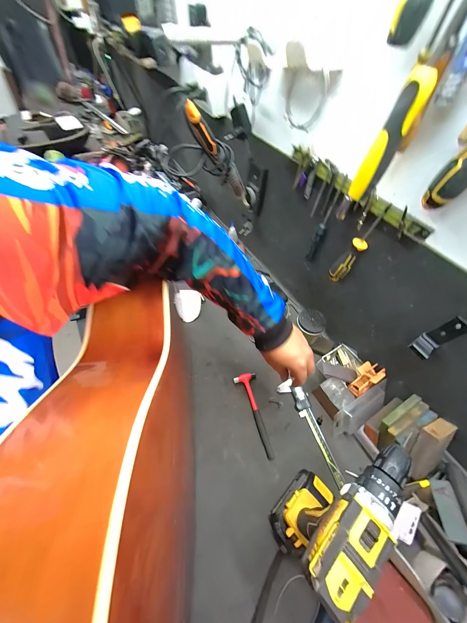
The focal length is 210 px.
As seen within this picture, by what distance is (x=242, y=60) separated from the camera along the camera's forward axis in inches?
15.81

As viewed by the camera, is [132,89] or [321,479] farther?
[132,89]

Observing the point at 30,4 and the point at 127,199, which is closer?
the point at 127,199

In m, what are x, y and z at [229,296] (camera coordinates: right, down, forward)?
(-0.005, -0.020, 0.295)

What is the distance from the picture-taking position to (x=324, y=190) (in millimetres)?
406

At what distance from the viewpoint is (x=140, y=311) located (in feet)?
0.923

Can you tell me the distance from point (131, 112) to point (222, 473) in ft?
5.324

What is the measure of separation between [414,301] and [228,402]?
41.7 centimetres

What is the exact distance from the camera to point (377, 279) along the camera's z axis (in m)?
0.398

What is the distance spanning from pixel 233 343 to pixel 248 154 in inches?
19.06

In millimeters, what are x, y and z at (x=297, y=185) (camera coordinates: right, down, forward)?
(136, -268, 449)

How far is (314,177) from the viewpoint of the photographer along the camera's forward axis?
16.03 inches

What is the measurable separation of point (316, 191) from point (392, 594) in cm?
68.2

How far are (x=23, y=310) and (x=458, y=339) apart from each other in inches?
21.14

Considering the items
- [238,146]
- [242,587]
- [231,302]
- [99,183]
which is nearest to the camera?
[99,183]

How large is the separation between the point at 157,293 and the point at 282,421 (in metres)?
0.394

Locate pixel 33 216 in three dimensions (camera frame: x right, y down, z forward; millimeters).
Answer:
(-139, -66, 147)

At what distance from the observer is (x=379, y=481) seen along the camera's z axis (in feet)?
0.868

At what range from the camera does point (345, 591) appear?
21.3 cm

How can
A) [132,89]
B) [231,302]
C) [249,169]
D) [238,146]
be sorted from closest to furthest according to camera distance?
[231,302], [238,146], [249,169], [132,89]

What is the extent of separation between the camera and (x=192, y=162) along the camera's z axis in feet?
1.648

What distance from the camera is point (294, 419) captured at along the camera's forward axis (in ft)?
1.566

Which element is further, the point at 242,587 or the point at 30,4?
the point at 30,4
